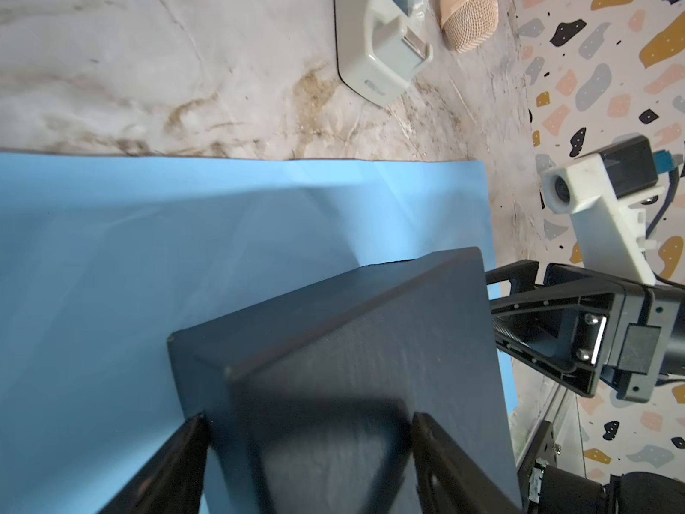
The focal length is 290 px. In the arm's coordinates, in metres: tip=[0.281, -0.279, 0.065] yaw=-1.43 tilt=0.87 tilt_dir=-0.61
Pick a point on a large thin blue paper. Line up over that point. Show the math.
Large thin blue paper: pixel (66, 258)
Where the gripper would land: (307, 438)
Gap right in the picture ≈ -0.066 m
Gap up in the picture ≈ 0.056 m
Picture right, in the arm's axes = (cos(yaw), sin(yaw)) = (cos(-1.43), sin(-1.43)) = (0.140, -0.990)
Picture up, in the arm's axes = (-sin(yaw), cos(yaw)) = (0.990, 0.140)
Move = gap right * picture right + gap up * picture up = -0.066 * (0.140, -0.990) + 0.056 * (0.990, 0.140) = (0.046, 0.073) m
New position = tip + move = (0.281, -0.279) + (0.046, 0.073) = (0.327, -0.206) m
Length of the move = sqrt(0.046^2 + 0.073^2) = 0.086 m
Lined up to begin with (within 0.02 m)? 0.086 >= 0.02, so no
